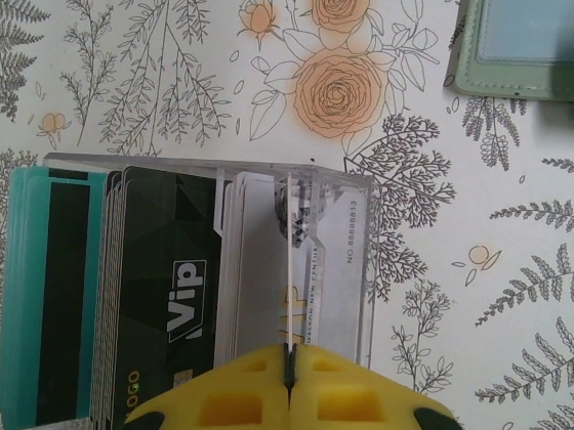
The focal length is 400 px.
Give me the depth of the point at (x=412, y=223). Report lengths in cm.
16.8 centimeters.
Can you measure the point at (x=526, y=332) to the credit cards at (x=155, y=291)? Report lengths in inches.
5.6 inches.
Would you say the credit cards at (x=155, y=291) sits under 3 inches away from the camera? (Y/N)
N.
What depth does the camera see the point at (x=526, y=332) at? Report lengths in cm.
15.4 centimeters.
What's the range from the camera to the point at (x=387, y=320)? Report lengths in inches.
6.7 inches.
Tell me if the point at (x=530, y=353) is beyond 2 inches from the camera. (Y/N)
Y.
